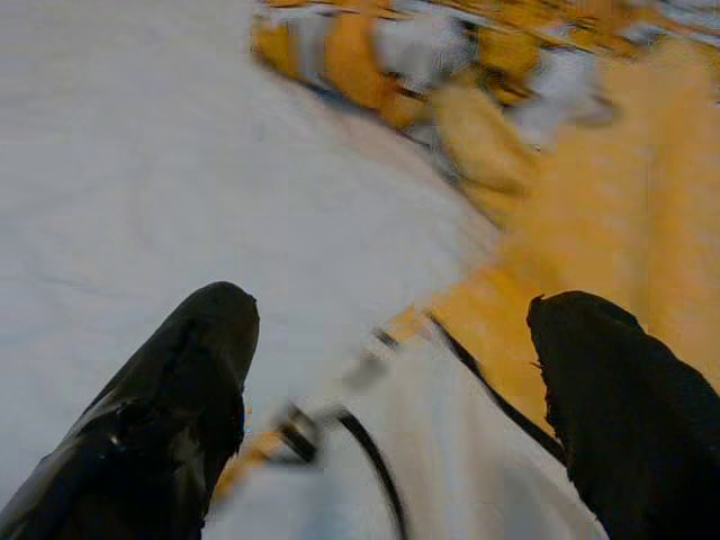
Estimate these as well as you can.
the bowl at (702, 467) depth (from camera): Can't see any bowl
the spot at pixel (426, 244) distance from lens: 30 centimeters
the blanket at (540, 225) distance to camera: 26 centimeters
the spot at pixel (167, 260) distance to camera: 28 centimeters
